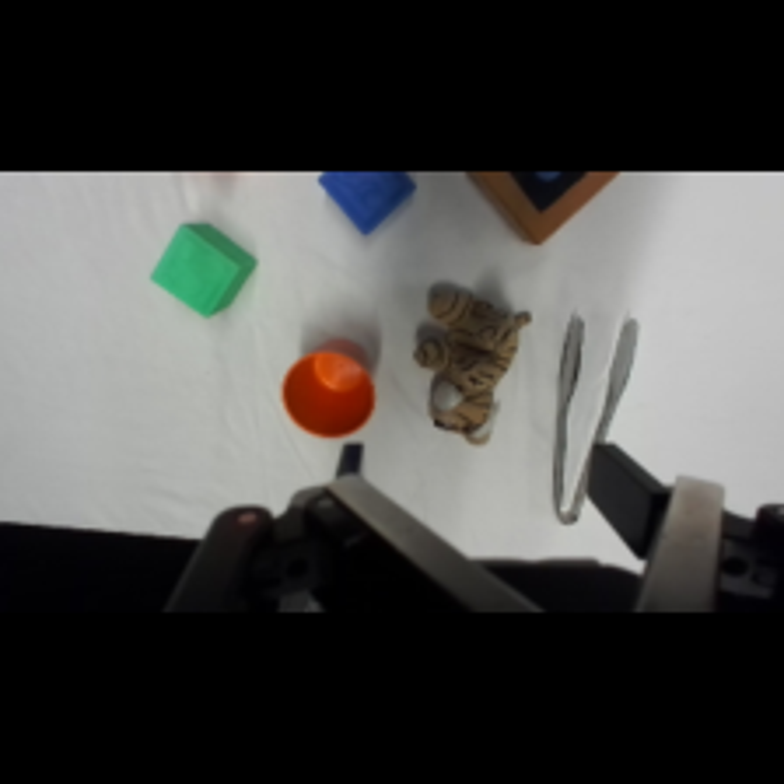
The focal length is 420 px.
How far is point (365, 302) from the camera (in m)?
0.417
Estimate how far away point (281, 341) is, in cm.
43.3
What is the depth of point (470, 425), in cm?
43.4
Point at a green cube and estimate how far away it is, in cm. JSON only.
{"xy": [204, 267], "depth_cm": 35.9}
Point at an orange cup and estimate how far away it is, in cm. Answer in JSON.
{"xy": [327, 393], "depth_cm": 43.7}
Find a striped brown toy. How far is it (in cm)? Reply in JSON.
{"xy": [470, 355], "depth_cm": 38.6}
